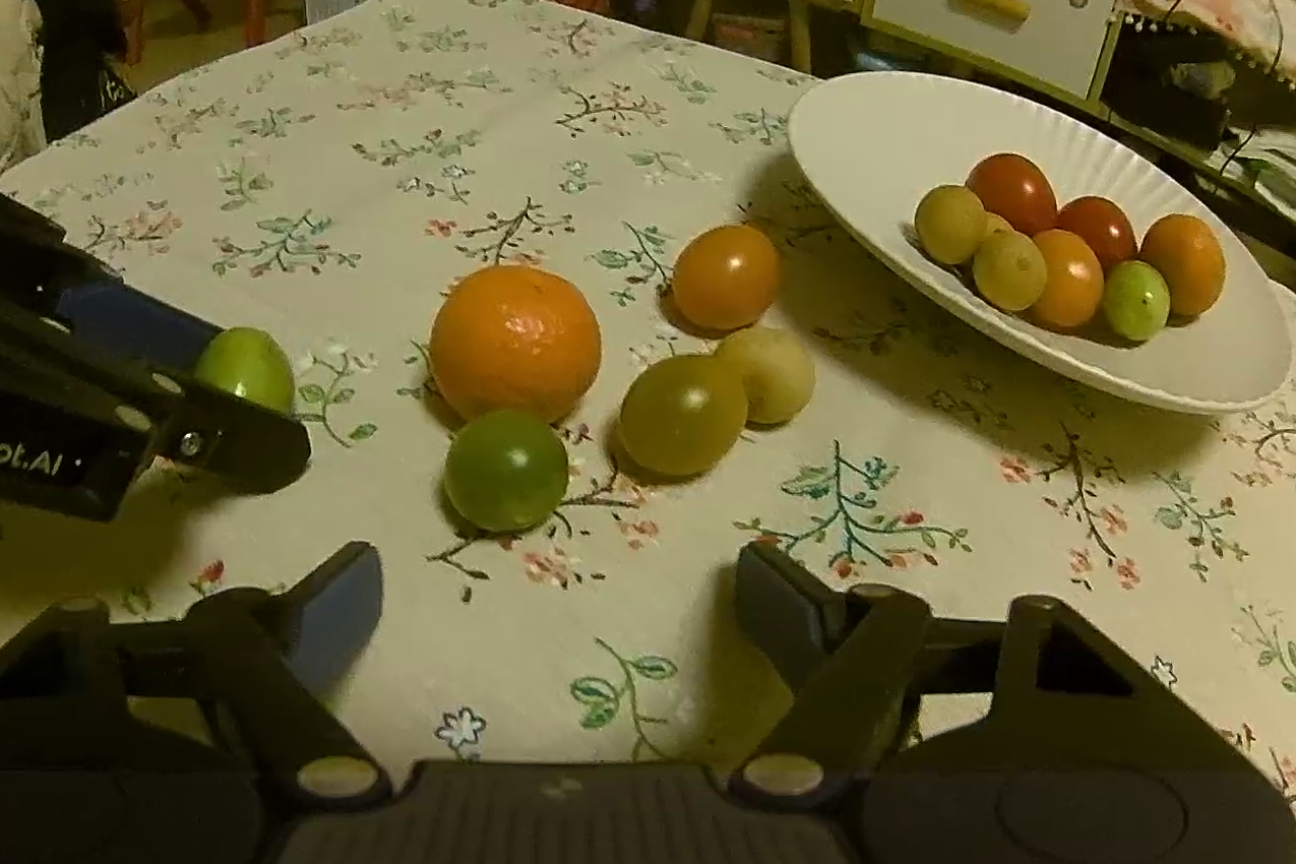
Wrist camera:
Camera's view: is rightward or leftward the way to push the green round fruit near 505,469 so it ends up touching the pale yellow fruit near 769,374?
rightward

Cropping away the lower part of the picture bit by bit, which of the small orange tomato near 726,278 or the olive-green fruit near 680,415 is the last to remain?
the small orange tomato

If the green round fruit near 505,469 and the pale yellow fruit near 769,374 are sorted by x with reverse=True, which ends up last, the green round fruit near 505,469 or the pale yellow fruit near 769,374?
the green round fruit

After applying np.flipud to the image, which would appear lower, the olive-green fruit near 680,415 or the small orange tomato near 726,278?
the small orange tomato

